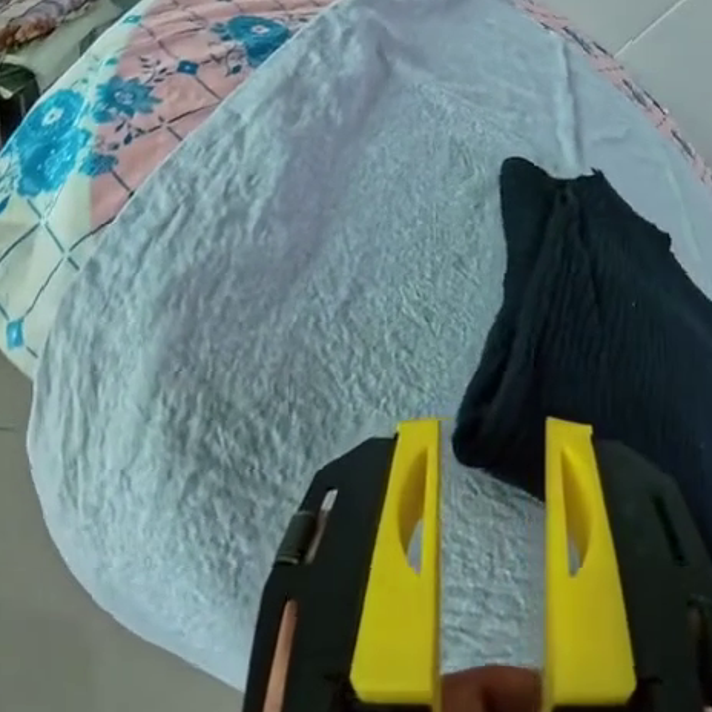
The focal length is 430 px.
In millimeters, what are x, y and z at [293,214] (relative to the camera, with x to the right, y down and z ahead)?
(-33, -69, 215)

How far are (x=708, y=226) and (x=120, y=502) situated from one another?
872 millimetres

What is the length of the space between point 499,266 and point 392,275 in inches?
3.33

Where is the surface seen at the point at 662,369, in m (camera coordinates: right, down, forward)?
(0.222, 0.002, 0.266)

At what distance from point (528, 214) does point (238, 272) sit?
202mm

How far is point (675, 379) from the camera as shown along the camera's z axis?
0.889 ft

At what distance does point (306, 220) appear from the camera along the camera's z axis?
219 millimetres

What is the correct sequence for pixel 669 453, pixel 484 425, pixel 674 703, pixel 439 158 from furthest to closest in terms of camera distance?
pixel 439 158
pixel 669 453
pixel 484 425
pixel 674 703

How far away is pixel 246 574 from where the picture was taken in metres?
0.15

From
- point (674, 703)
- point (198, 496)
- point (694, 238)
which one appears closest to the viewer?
point (674, 703)

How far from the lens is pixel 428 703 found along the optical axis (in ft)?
0.17

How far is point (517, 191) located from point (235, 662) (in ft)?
1.07

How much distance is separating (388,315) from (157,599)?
16.2cm

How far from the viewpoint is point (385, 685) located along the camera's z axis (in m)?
0.06

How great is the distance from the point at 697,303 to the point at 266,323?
445 mm

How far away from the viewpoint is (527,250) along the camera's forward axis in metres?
0.26

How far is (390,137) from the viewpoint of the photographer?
28.5cm

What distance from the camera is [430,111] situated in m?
0.32

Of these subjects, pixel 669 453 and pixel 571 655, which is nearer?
pixel 571 655

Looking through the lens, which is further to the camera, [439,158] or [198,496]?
[439,158]

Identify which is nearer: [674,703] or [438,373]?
[674,703]

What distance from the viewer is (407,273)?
23.8cm

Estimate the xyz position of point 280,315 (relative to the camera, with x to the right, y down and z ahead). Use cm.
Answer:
(-3.3, -1.8, 19.2)
